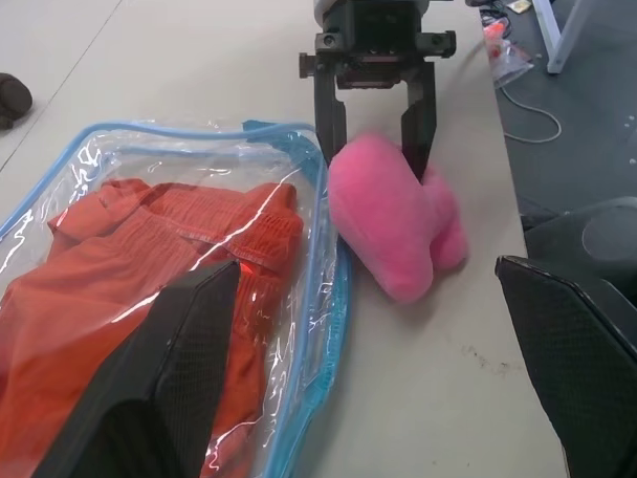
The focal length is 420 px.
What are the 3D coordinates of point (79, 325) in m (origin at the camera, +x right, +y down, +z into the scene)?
(-0.120, 0.044, 0.207)

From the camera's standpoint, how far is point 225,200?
0.26m

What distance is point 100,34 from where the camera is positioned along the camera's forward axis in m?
0.49

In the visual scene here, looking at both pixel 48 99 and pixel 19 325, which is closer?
pixel 19 325

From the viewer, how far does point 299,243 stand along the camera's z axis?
0.800ft

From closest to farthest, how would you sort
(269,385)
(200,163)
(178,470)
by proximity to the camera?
(178,470), (269,385), (200,163)

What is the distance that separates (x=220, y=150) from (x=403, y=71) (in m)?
0.15

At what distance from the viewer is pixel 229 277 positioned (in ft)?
0.32

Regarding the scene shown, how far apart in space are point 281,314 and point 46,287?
0.414 feet

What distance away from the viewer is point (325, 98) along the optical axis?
0.794 feet

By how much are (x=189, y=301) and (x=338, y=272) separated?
6.58 inches

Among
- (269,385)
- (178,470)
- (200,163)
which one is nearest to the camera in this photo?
(178,470)

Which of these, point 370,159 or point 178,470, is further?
point 370,159

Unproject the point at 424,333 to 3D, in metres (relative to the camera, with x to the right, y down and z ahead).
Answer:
(0.058, 0.052, 0.225)

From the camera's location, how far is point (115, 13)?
512 mm

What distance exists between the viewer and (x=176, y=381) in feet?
0.20

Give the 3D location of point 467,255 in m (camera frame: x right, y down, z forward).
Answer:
(0.090, 0.010, 0.250)

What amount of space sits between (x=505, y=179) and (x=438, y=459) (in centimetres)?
18.8

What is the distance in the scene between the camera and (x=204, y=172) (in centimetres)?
30.3

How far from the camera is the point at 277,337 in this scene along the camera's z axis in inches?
8.65

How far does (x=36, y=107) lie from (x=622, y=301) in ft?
1.66

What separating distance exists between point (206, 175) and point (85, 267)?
107mm
